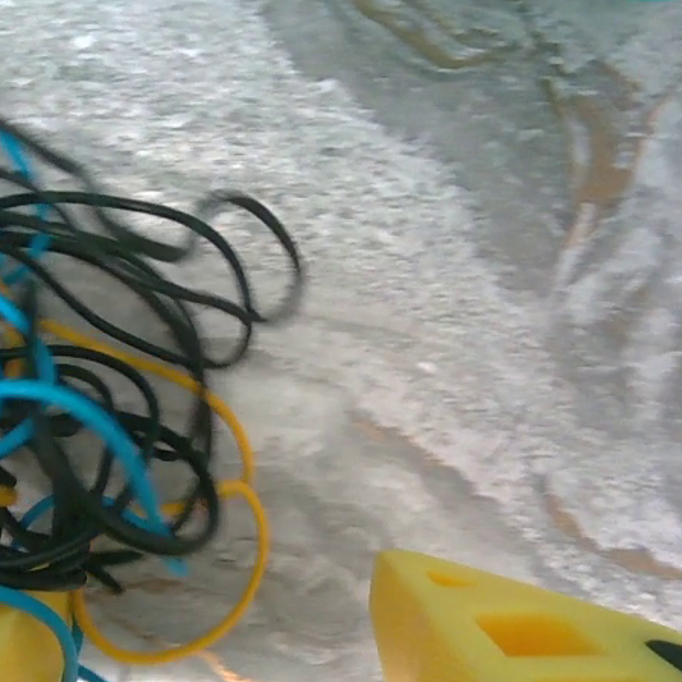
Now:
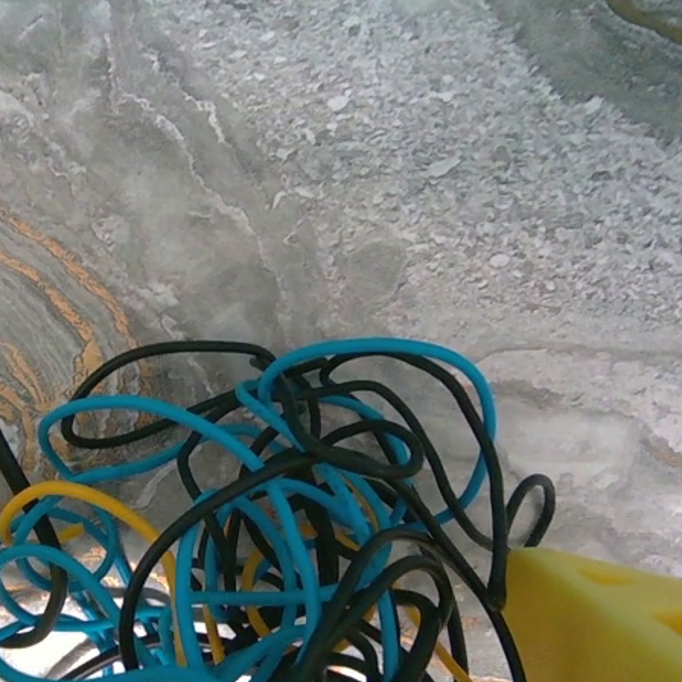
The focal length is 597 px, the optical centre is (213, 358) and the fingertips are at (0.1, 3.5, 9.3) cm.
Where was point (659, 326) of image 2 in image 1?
[371, 301]
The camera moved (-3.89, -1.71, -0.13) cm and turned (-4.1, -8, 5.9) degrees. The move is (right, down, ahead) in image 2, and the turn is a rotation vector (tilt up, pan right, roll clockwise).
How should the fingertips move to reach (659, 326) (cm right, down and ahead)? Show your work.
In image 1: (371, 301)
Lens distortion: small
Without the rotation = (371, 301) rotated by (4.1, 8, -5.9) degrees = (457, 232)
Disparity in x = 457 − 659 = -202 px
Pixels from centre = 457 − 213 = 244 px
Depth = (focal length × move right − pixels from centre × move ahead) ÷ disparity = (597 × (-3.89) − 244 × (-0.13)) ÷ (-202) = (-2322.33 − (-31.72)) ÷ (-202) = -2290.61 ÷ (-202) = 11.3 cm
Right of the camera ≈ 8.6 cm
Down from the camera ≈ -0.6 cm
From the fingertips = (right, down, depth) − fingertips = (8.6, -0.6, 11.3) − (0.1, 3.5, 9.3) = (8.5, -4.1, 2.0) cm
Is that point where the fingertips would close? no
